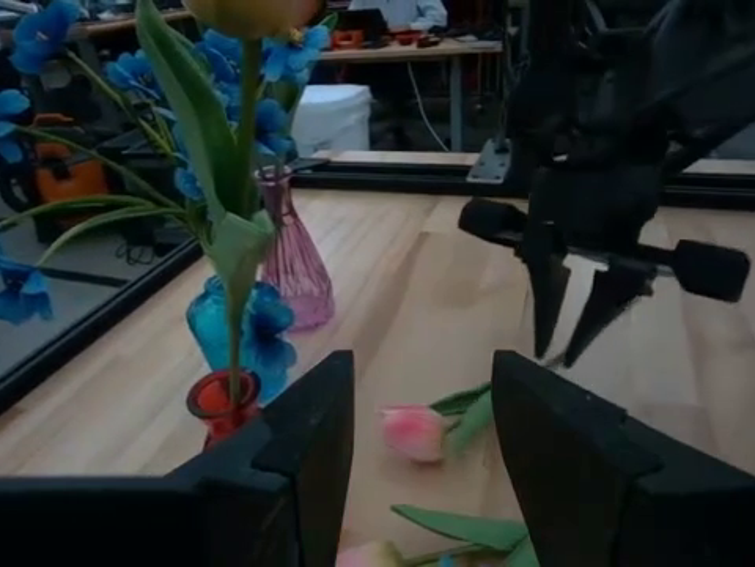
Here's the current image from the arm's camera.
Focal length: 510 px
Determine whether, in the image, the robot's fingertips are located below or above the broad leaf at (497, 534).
above
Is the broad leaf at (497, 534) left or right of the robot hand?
right
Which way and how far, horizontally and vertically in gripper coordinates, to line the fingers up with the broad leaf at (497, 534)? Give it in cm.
5.5 cm to the right, 17.1 cm down
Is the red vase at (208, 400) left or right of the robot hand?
left
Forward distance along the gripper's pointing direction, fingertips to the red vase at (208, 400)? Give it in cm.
around 12.6 cm
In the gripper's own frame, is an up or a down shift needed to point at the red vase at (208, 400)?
down
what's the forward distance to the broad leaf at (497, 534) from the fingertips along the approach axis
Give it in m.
around 0.123 m
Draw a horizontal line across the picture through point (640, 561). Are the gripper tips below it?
no
